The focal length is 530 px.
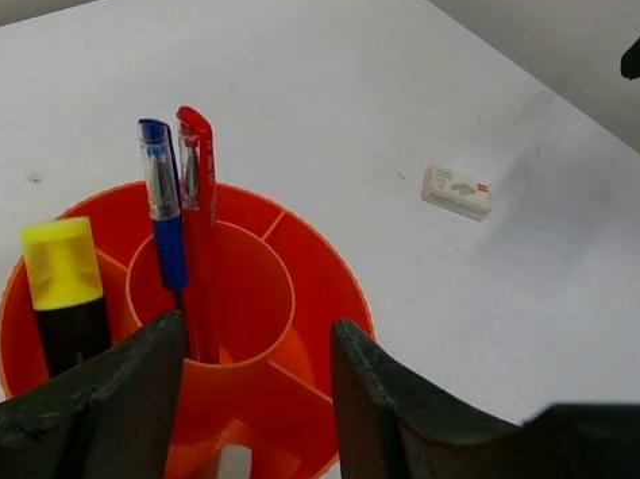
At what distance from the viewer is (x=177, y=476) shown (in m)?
0.23

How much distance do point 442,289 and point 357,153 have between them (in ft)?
0.45

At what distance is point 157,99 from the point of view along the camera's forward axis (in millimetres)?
410

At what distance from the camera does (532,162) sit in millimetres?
531

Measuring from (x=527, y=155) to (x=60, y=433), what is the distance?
0.54 metres

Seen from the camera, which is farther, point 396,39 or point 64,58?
point 396,39

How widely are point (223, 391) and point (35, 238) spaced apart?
92mm

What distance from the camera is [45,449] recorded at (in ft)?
0.20

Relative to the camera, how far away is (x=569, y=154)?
1.847ft

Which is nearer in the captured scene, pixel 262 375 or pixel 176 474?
pixel 262 375

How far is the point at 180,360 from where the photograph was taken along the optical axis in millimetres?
142

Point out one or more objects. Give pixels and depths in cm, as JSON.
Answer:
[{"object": "orange organizer", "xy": [320, 255], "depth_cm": 25.3}, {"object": "blue pen", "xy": [162, 205], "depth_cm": 18.3}]

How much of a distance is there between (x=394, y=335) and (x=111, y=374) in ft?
0.90

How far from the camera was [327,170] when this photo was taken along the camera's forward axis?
1.401 ft

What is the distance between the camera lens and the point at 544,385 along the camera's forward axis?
37.0 centimetres

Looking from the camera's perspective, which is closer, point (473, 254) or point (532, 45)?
point (473, 254)

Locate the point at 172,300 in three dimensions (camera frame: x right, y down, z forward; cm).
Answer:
(-5.9, 2.4, 20.7)

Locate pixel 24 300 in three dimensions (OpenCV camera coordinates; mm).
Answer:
(-117, 24, 200)
